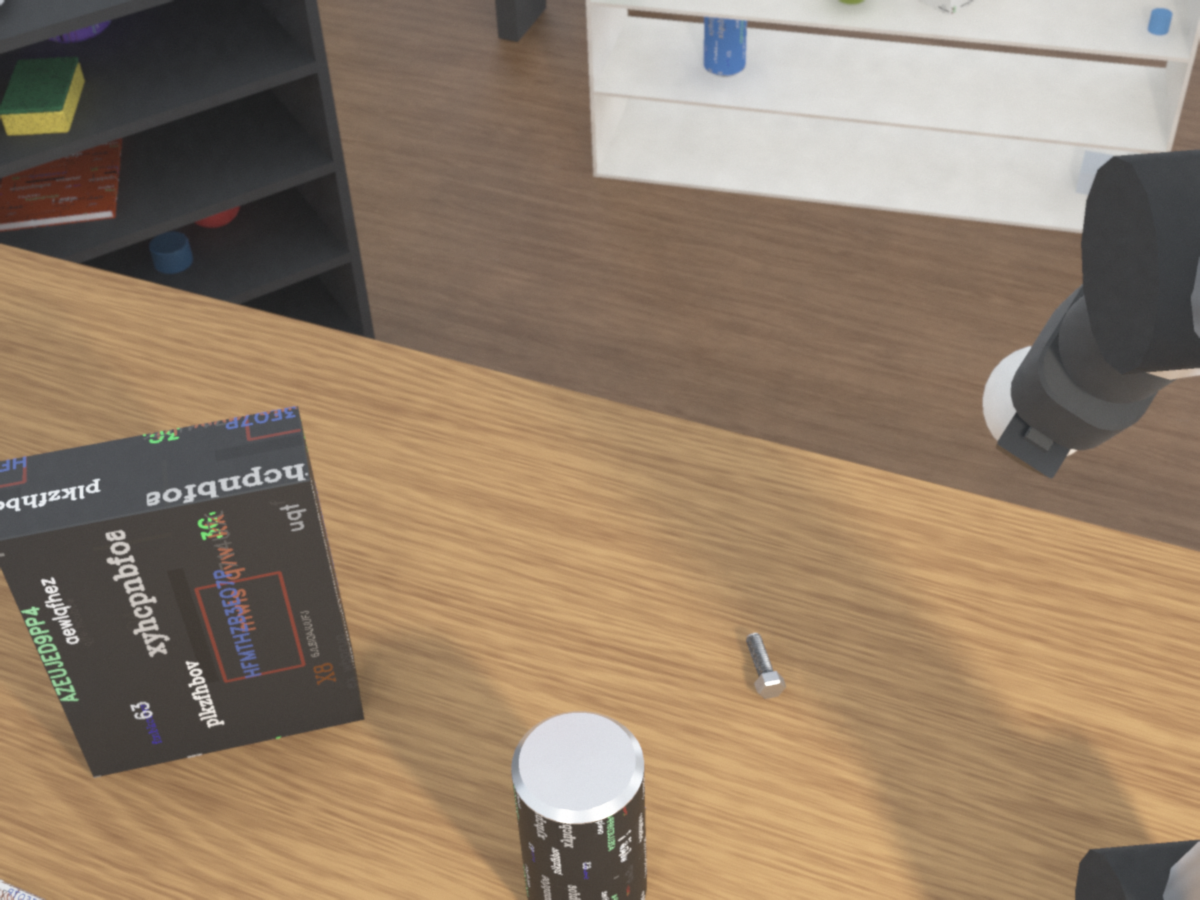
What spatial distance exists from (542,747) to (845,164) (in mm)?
1955

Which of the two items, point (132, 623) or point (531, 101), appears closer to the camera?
point (132, 623)

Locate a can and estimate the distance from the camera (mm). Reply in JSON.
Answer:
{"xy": [581, 809], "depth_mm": 786}

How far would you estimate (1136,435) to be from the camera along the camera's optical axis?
2172 mm

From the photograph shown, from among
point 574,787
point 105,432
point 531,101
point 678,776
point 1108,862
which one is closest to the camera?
point 1108,862

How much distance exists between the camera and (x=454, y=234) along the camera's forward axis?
2535 millimetres

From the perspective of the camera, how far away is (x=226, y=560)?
85.6 cm

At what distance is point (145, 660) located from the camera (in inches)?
35.22

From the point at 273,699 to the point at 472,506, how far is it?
21.5cm

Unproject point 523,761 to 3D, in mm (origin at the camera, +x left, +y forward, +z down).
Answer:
(38, 807, 154)

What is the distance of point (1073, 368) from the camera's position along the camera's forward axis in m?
0.807

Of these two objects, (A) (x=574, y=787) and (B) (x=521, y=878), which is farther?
(B) (x=521, y=878)

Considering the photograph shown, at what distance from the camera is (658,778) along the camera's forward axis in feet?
3.088

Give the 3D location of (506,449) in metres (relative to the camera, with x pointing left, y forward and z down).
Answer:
(0.065, 1.137, 0.000)

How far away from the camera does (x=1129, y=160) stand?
2.186 feet

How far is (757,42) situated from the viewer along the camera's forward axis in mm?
2604

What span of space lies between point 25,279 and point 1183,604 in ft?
2.936

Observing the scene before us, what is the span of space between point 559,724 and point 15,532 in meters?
0.288
